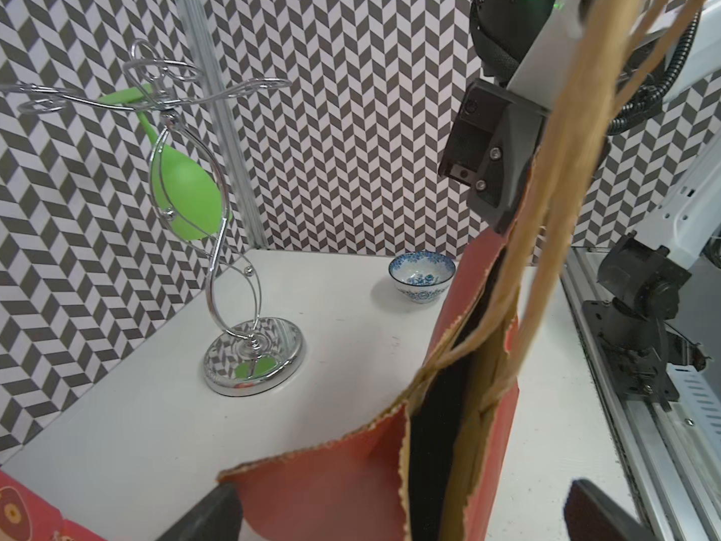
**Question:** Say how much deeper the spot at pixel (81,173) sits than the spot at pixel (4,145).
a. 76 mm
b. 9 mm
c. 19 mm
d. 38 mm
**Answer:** a

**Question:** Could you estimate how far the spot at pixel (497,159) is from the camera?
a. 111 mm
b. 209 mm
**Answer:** b

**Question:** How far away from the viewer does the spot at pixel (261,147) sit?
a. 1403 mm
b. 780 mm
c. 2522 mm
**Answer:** b

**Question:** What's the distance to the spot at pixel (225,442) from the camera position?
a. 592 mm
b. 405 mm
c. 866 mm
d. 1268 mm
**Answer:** b

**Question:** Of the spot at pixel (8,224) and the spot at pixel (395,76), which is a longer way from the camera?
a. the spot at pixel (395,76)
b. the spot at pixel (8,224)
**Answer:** a

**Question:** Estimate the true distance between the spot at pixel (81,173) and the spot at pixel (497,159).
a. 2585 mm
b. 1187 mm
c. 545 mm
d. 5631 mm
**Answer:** c

